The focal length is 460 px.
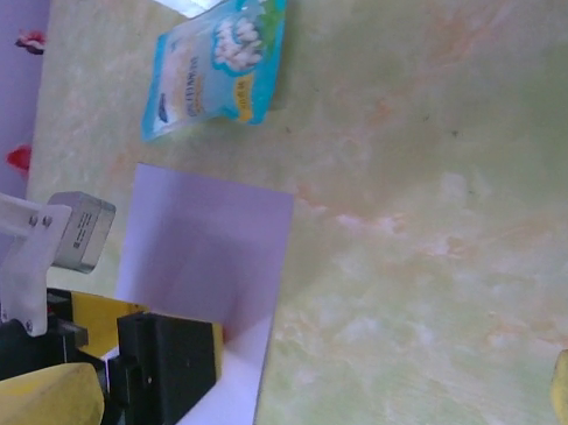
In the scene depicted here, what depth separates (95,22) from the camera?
503 mm

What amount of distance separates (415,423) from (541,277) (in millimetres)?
87

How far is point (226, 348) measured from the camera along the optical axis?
0.300 m

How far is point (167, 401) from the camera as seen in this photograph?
24.2 cm

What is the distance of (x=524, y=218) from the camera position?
0.174 m

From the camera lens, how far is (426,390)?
19.9 cm

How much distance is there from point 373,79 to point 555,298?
0.134 m

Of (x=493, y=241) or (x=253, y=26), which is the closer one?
(x=493, y=241)

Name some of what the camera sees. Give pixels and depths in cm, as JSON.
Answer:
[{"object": "paper", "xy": [214, 247], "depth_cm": 31.7}]

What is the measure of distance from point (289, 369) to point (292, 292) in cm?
4.3

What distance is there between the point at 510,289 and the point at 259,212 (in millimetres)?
156

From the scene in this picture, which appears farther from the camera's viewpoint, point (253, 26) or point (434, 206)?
point (253, 26)

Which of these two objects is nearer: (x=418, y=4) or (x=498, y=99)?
(x=498, y=99)

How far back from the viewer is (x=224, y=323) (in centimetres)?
30.4

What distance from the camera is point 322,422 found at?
24.0 centimetres

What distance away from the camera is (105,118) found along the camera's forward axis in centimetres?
46.2

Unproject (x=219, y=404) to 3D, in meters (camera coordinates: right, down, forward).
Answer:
(-0.041, 0.125, 0.301)

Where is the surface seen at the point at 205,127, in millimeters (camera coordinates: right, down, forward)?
(-57, -62, 335)
